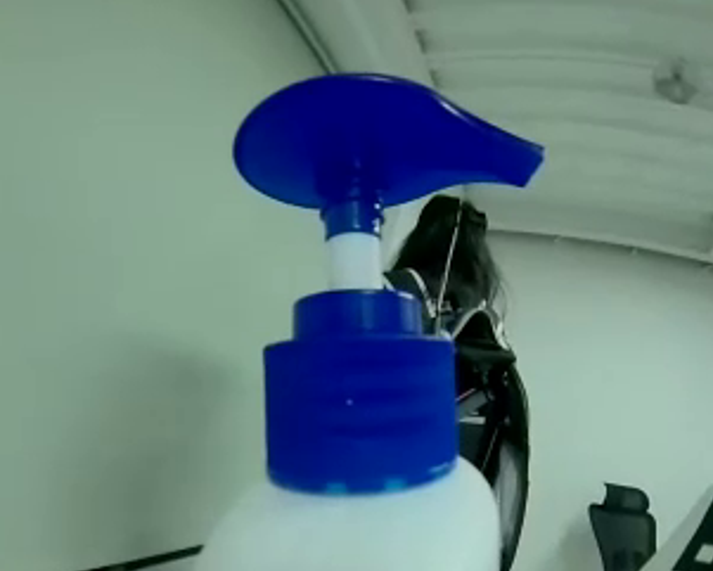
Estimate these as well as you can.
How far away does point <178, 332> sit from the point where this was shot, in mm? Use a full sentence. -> The depth of point <178, 332> is 957 mm.
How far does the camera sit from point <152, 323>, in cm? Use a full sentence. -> The camera is separated from point <152, 323> by 89.0 cm.
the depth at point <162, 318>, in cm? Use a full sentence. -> The z-distance from the camera to point <162, 318> is 91.6 cm.
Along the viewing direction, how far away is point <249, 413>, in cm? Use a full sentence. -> From the lens, point <249, 413> is about 117.5 cm away.
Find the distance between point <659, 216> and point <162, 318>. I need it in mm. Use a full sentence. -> The straight-line distance between point <659, 216> and point <162, 318> is 2901 mm.
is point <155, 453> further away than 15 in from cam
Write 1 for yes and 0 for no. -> 1
